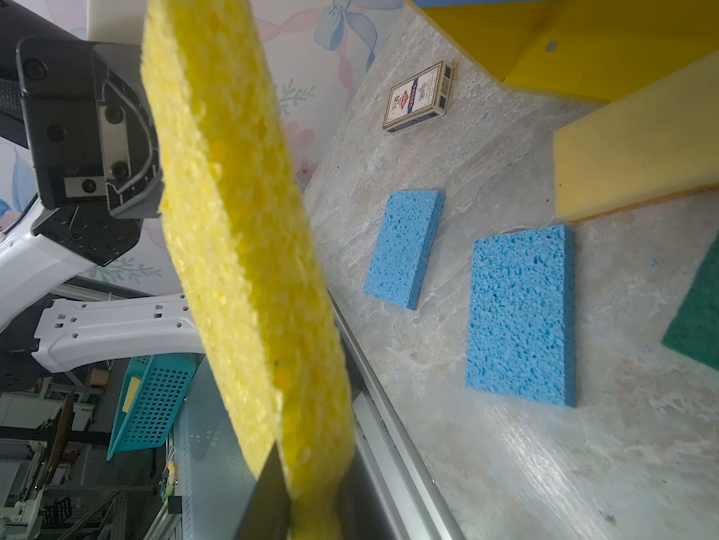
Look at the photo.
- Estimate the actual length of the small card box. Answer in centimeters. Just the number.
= 9.0
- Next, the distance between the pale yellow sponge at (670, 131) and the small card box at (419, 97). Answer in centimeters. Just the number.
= 27.1
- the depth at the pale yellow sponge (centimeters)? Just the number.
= 23.4
